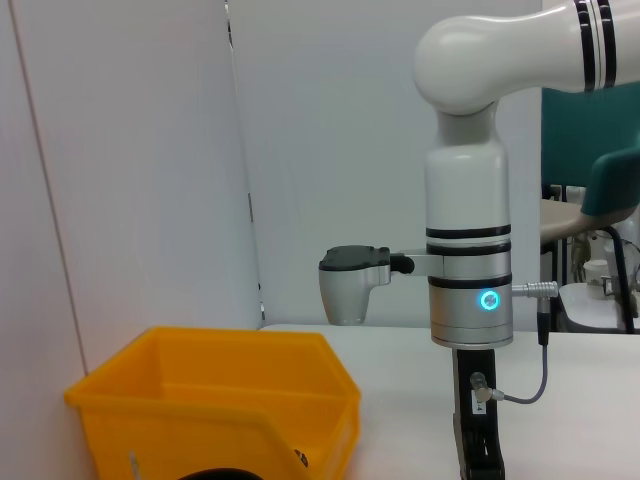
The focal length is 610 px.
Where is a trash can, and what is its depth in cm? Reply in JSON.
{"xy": [216, 395], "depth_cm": 61.0}
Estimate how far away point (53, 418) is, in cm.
49.5
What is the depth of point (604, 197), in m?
1.319
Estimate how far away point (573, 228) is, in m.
1.338
